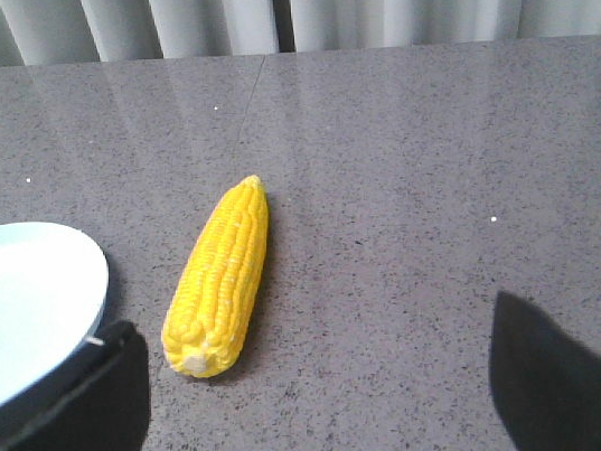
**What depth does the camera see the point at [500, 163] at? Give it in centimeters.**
About 48cm.

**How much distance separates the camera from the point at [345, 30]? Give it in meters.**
About 0.71m.

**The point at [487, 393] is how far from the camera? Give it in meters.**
About 0.31m.

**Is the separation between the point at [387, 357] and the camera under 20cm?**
No.

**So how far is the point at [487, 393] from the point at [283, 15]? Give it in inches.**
About 21in.

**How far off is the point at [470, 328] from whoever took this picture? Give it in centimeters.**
About 35cm.

